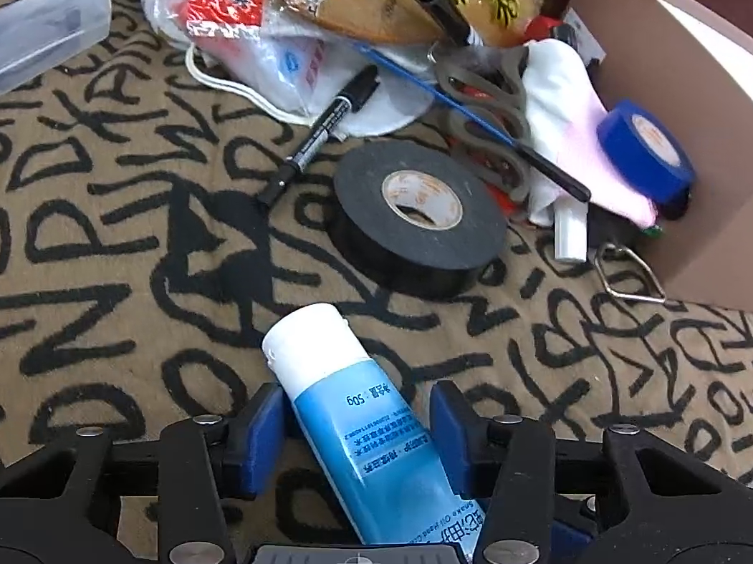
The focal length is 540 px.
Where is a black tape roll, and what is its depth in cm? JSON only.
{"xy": [419, 215], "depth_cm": 22.5}
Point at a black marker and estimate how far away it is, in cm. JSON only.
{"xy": [322, 133], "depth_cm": 25.1}
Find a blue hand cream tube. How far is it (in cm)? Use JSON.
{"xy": [362, 430], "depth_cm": 13.4}
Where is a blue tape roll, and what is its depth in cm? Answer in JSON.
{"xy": [645, 151], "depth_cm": 23.2}
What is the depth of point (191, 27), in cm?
21.1
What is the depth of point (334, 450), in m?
0.13
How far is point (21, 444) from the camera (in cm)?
13.1
